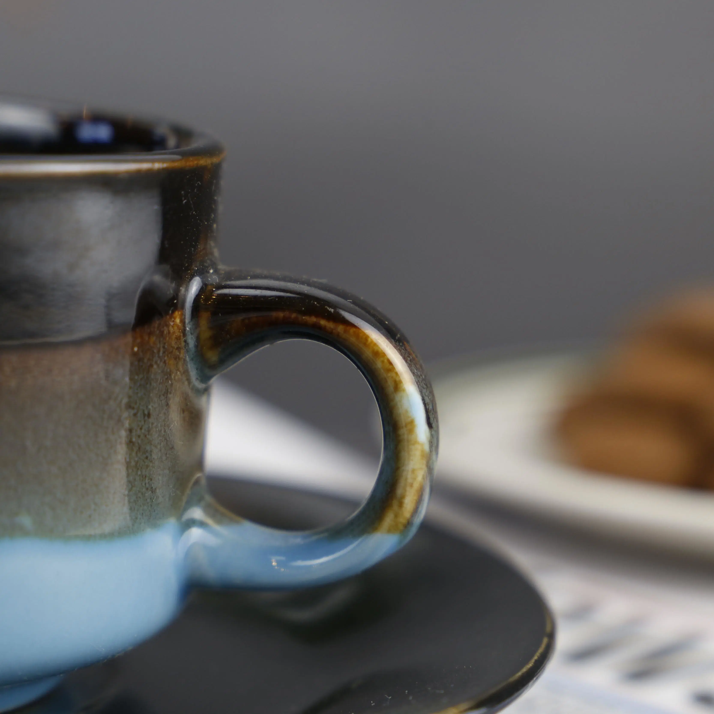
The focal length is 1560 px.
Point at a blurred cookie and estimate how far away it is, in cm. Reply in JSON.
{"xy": [630, 440], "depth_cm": 34.3}
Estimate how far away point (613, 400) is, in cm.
35.9
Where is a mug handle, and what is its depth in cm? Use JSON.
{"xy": [395, 390], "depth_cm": 19.5}
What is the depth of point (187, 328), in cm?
19.9
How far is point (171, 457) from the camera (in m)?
0.201
